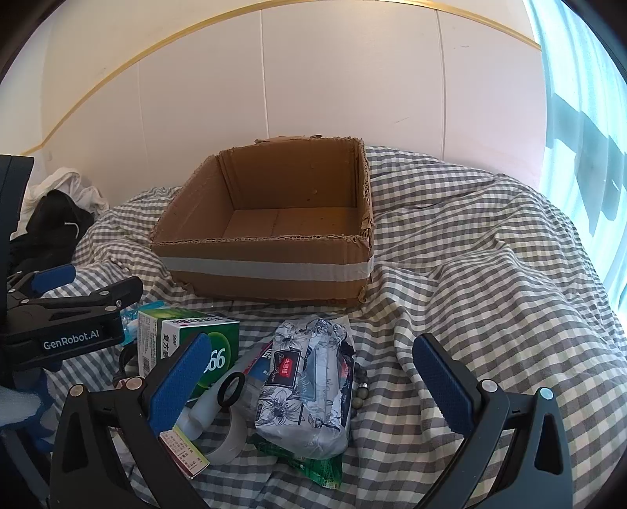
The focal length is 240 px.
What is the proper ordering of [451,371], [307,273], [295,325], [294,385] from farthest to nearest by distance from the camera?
1. [307,273]
2. [295,325]
3. [294,385]
4. [451,371]

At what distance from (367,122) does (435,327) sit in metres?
0.426

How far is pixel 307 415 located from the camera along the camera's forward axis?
0.149 meters

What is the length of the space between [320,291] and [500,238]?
310 millimetres

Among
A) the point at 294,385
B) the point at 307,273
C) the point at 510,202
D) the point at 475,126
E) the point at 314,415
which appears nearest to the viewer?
the point at 314,415

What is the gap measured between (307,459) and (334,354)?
0.326 ft

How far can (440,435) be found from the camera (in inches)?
5.05

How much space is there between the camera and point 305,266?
0.251m

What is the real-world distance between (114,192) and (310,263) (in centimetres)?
84.4

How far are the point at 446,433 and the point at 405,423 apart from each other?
0.040m

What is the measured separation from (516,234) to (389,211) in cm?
23.7

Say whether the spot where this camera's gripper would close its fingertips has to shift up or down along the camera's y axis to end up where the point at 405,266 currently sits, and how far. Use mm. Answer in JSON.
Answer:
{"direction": "up", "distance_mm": 30}

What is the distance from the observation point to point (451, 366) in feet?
0.244

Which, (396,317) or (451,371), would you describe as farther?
(396,317)

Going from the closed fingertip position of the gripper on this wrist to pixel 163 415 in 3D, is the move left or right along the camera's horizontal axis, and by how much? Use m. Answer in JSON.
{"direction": "left", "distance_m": 0.052}

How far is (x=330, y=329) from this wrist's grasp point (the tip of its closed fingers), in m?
0.094

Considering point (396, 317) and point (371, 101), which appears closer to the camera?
point (396, 317)

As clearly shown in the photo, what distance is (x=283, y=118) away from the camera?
0.465m

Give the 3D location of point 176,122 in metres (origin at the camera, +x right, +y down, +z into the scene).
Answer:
(-0.358, -0.367, 0.481)

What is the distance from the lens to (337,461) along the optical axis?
15.5 cm

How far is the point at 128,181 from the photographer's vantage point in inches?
23.32

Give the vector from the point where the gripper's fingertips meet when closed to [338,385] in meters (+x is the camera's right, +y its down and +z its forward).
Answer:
(0.019, 0.063, 0.048)

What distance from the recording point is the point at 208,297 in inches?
13.32

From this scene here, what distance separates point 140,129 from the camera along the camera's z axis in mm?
492

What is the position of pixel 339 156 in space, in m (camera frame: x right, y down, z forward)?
(0.044, -0.176, 0.373)

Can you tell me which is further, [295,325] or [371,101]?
[371,101]

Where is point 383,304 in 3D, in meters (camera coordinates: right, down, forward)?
(0.087, 0.053, 0.289)
